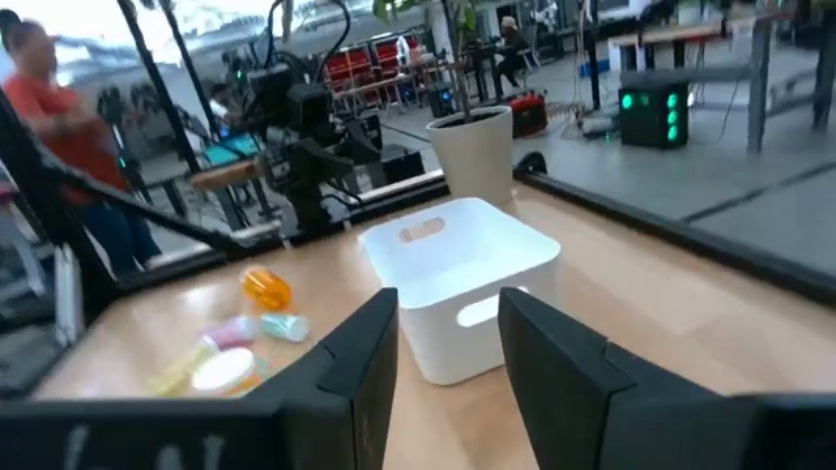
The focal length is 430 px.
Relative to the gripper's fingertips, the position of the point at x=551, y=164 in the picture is higher.
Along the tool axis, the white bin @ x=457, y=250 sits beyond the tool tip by 371 mm.
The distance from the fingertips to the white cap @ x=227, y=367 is 273 mm.
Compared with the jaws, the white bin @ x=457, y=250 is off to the right.
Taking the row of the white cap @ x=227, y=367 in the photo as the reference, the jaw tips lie above it.
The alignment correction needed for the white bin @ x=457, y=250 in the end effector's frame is 38 mm right and 139 mm down.
